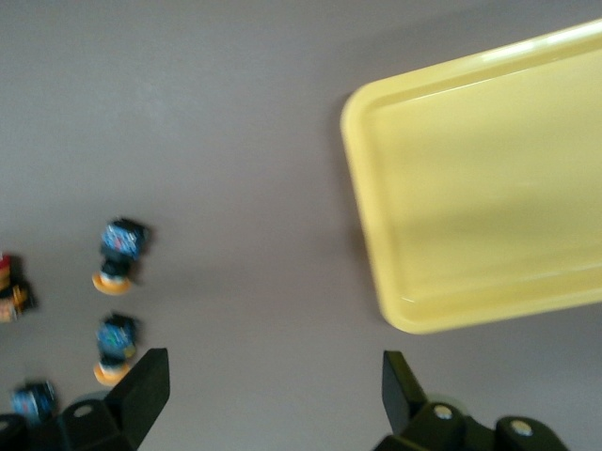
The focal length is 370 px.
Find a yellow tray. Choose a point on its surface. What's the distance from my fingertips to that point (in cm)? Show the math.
Where the fingertips would meet: pixel (279, 359), depth ≈ 16.4 cm
Yellow tray: pixel (489, 188), depth ≈ 37.5 cm
Ahead = object depth - fingertip depth = 37.5 - 16.4 = 21.1 cm
Right of the fingertips ≈ 20.3 cm
Down from the fingertips ≈ -10.0 cm
Straight-line distance = √(ahead² + right² + down²) = √(21.1² + 20.3² + (-10.0)²) = 30.9 cm
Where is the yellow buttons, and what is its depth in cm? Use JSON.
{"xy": [113, 349], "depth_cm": 42.7}
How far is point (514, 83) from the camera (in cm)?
34.4
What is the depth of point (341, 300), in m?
0.419
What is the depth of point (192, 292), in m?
0.429
